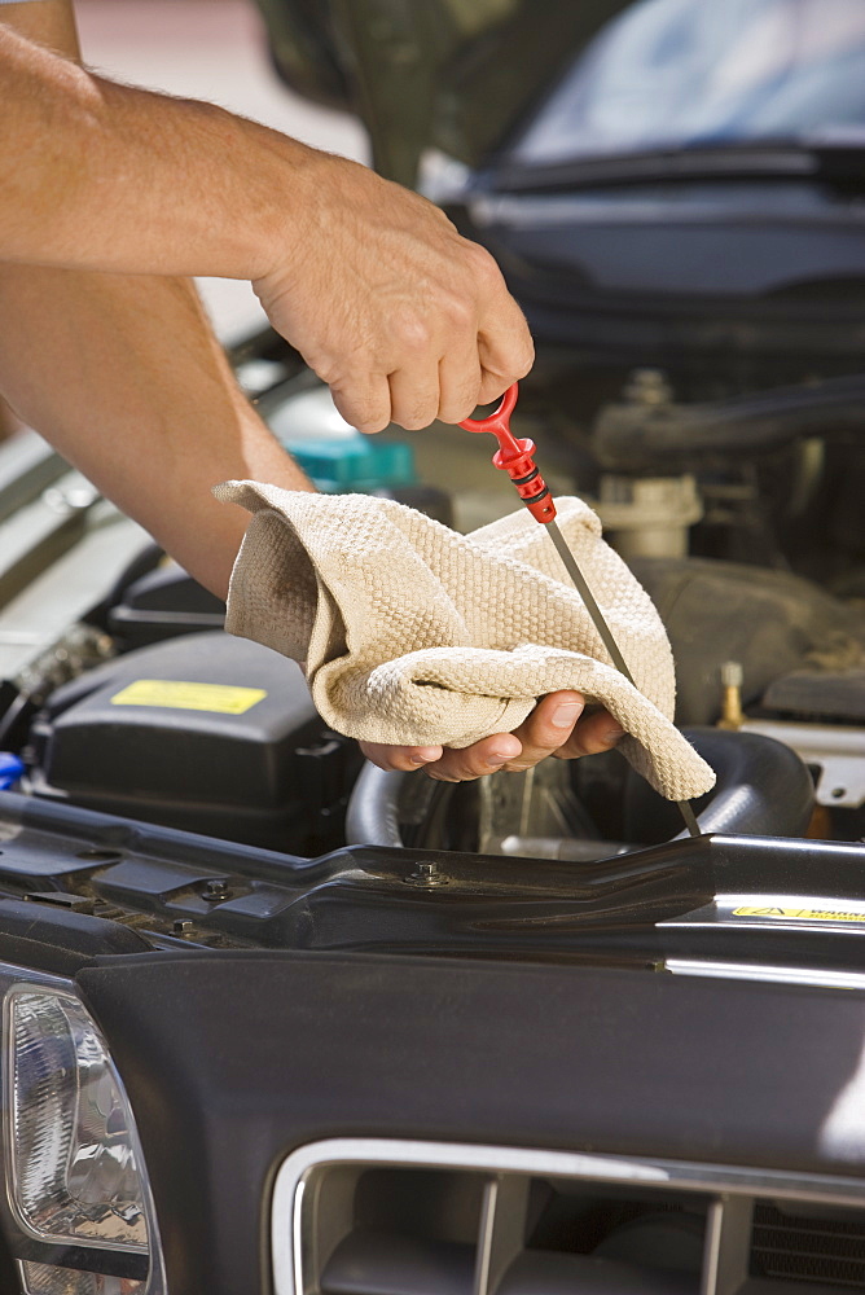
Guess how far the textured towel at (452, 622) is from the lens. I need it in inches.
38.7 in.
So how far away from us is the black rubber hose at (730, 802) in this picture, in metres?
1.031 m.
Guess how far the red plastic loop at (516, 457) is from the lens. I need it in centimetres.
97.7 cm.
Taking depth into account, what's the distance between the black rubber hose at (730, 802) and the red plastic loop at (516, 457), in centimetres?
20.1 cm.
